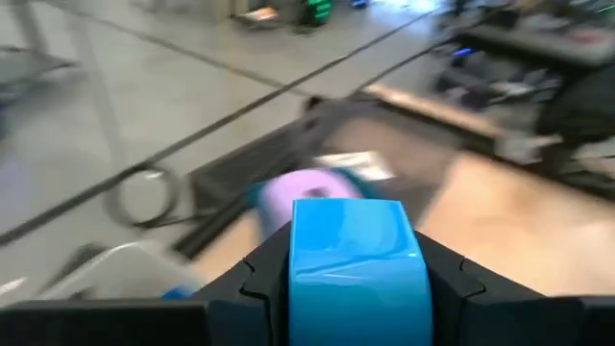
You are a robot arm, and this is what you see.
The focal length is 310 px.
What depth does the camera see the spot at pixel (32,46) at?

228 cm

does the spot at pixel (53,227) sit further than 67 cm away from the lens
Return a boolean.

true

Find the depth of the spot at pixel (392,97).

70 cm

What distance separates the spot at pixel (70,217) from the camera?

135 cm

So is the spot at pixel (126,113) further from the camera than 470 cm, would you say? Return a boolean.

false

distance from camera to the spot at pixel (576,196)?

50 cm

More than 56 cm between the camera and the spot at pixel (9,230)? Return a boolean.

true

